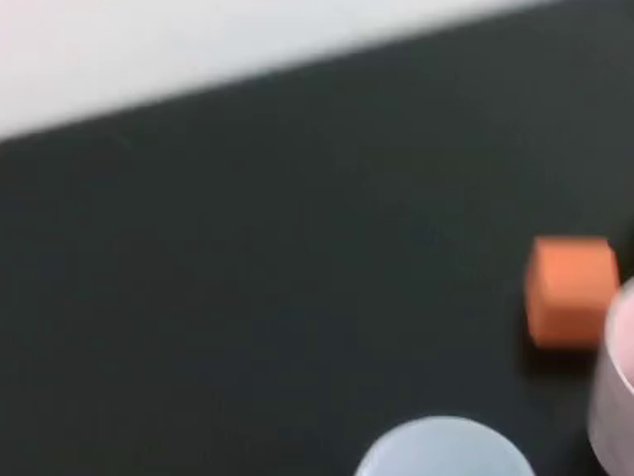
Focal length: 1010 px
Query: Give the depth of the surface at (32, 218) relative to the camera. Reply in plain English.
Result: 0.568 m, roughly.
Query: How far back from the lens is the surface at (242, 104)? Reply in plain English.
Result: I'd estimate 0.632 m.
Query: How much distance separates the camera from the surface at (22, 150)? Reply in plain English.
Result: The surface at (22, 150) sits about 0.604 m away.
